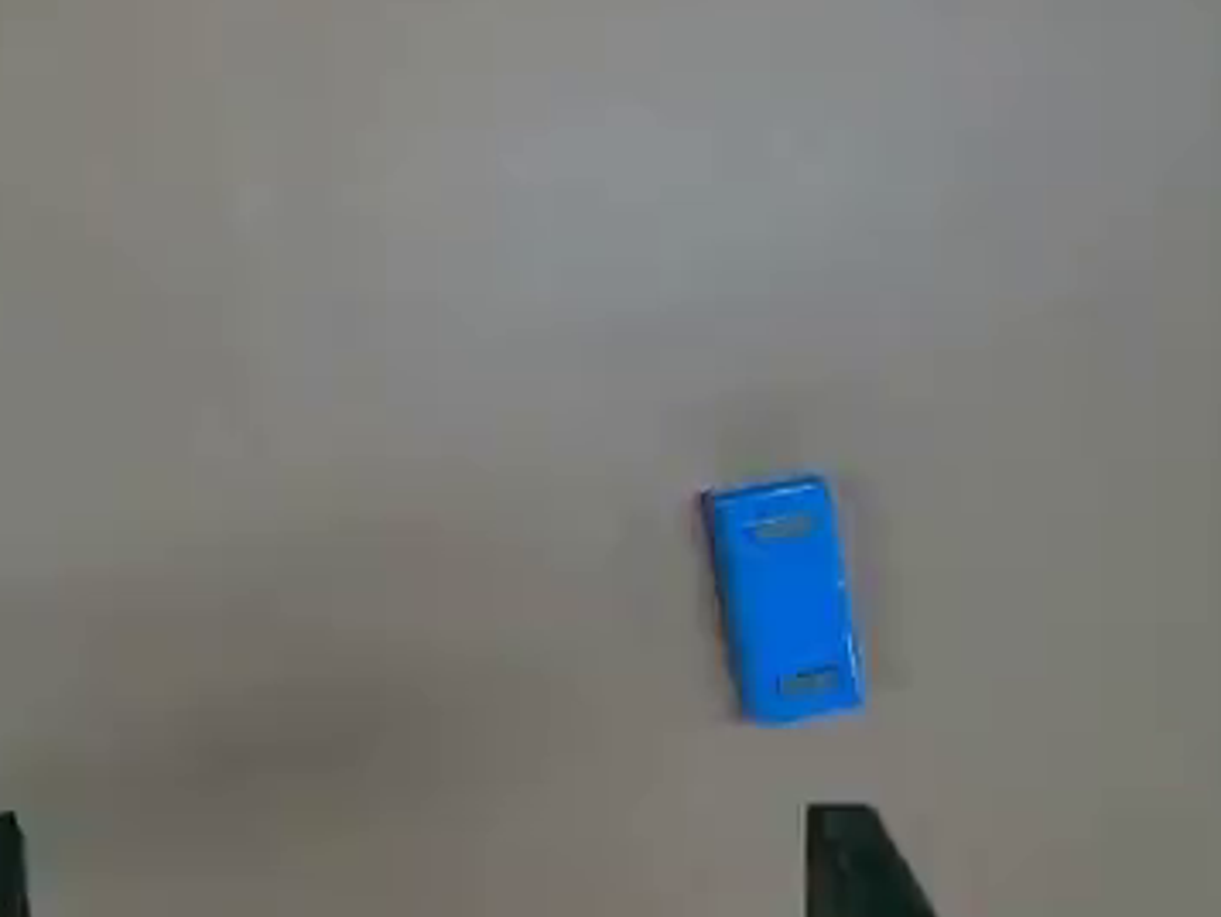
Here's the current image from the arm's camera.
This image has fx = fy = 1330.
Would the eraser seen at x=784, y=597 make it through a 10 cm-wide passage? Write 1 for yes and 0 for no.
1
